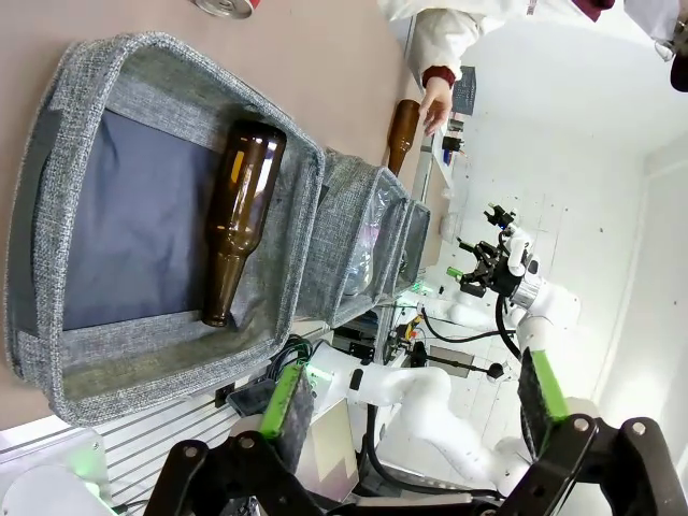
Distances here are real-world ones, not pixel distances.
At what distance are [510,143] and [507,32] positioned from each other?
4.654ft

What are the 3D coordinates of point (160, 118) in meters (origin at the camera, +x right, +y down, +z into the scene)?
(-0.141, -0.111, 0.263)

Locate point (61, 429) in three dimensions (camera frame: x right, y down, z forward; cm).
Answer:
(-34.9, 20.5, 36.0)

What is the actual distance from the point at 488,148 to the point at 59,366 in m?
3.72

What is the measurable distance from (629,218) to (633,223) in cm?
5.9

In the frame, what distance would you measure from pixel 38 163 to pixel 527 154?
3.70 meters

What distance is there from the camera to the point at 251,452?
9.2 centimetres

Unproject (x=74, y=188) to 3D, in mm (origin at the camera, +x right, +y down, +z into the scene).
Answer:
(-121, -34, 144)

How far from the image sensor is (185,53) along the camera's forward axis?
0.18 meters

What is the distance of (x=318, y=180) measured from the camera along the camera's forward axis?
40.8cm

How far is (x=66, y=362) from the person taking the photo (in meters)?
0.22

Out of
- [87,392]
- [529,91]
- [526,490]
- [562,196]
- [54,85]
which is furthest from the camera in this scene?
[562,196]

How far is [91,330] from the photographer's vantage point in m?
0.25

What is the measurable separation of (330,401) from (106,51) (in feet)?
3.25

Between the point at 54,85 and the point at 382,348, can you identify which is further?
the point at 382,348

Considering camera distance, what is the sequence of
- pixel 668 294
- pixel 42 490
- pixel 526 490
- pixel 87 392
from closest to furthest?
pixel 526 490 < pixel 87 392 < pixel 42 490 < pixel 668 294

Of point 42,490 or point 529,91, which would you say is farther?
point 529,91

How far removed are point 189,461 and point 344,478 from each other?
4.546 feet

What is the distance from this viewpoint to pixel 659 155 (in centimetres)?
249.5

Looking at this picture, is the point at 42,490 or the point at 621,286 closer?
the point at 42,490

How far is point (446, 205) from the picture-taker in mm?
2577

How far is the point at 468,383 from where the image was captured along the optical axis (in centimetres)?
332.7

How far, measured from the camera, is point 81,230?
22.6 centimetres
